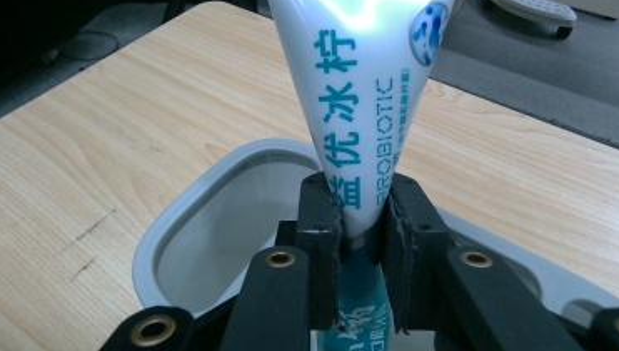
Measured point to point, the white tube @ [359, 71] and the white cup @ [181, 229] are 86 millimeters apart.
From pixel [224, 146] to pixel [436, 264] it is 242 millimeters.
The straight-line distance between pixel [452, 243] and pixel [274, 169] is 86 millimeters.
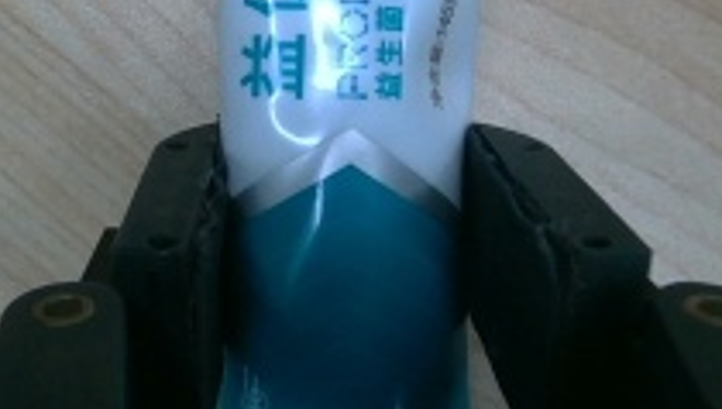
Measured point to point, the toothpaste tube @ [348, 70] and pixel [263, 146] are 13 millimeters apart.
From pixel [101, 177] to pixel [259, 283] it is 40 millimeters.
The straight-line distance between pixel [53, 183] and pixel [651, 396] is 83 millimeters.
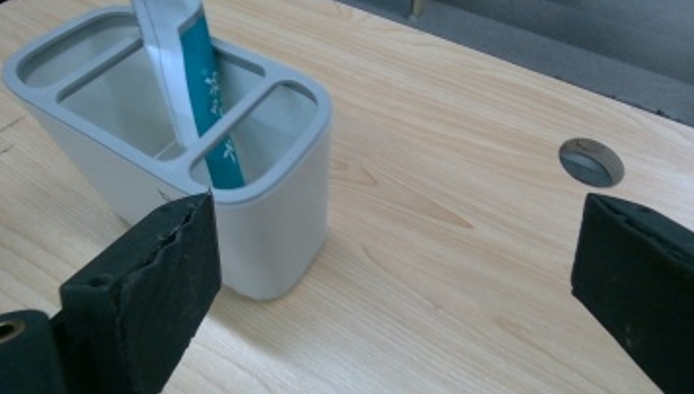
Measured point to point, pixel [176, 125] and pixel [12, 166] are 171 millimeters apart.
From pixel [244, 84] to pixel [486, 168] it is 189 millimeters.
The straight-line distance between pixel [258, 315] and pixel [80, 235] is 132 millimeters.
